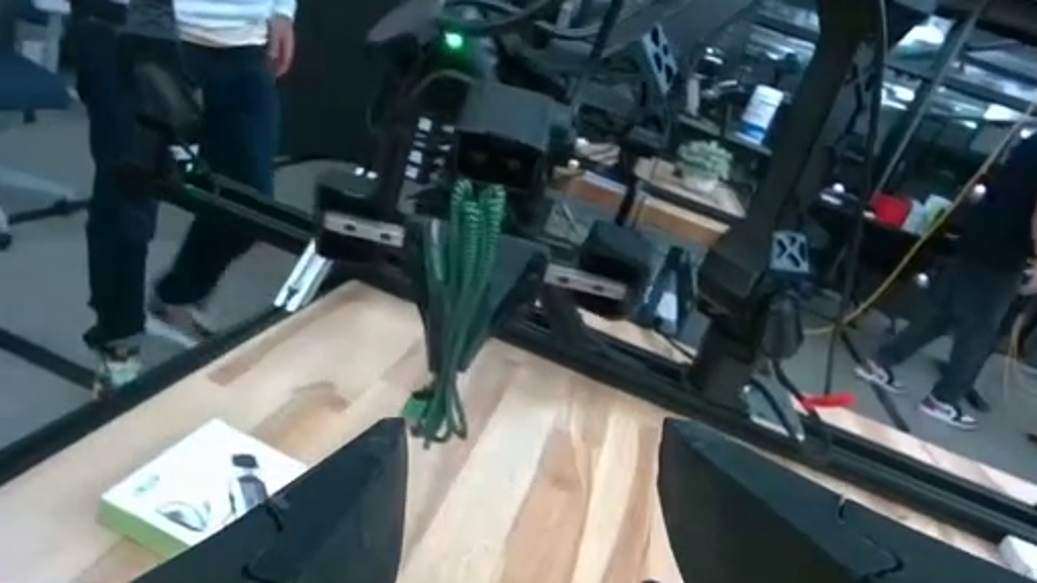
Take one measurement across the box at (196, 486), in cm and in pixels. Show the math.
Actual size ≈ 8.2 cm
Endpoints: (124, 535), (262, 443)
Size in the image = sqrt((262 - 124)^2 + (535 - 443)^2) = 166 px
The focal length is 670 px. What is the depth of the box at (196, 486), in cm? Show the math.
Distance = focal length * actual size / size in the image = 670 * 8.2 / 166 = 33.1 cm
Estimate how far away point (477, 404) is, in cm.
51.6
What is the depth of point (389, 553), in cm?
9.2
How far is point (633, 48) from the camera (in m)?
0.400
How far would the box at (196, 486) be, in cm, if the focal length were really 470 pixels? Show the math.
Distance = focal length * actual size / size in the image = 470 * 8.2 / 166 = 23.2 cm
